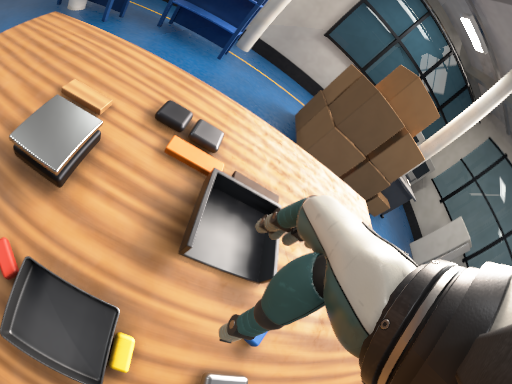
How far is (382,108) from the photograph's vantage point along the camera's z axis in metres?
1.812

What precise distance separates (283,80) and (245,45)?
42.23 inches

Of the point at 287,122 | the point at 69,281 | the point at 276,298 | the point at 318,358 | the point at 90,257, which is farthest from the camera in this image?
the point at 287,122

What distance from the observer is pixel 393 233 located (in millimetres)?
3515

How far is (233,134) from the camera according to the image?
2.020ft

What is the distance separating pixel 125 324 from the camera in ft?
0.756

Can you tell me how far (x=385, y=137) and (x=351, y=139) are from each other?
1.376ft

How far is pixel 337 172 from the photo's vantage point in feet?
8.289

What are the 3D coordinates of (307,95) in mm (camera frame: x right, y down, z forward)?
(1173, -2197, 4418)

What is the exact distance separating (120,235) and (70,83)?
39.6 centimetres

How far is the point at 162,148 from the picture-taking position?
43.6 centimetres

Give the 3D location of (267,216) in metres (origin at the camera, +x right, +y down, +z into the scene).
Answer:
(0.011, 0.023, 0.201)

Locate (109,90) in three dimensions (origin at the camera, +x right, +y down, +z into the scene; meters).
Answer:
(-0.373, -0.259, 0.410)

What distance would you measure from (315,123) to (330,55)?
9.285 feet

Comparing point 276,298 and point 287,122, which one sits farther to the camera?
point 287,122

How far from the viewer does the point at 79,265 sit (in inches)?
9.04

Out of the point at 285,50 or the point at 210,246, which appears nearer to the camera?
the point at 210,246

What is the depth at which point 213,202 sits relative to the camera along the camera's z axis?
0.440 meters

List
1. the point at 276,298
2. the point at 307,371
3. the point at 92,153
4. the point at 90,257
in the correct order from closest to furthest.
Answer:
1. the point at 276,298
2. the point at 90,257
3. the point at 92,153
4. the point at 307,371

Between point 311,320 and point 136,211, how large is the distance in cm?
45.1

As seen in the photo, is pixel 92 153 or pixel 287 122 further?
pixel 287 122

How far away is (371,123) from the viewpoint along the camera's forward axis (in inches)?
77.49

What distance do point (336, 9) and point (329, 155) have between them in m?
3.574
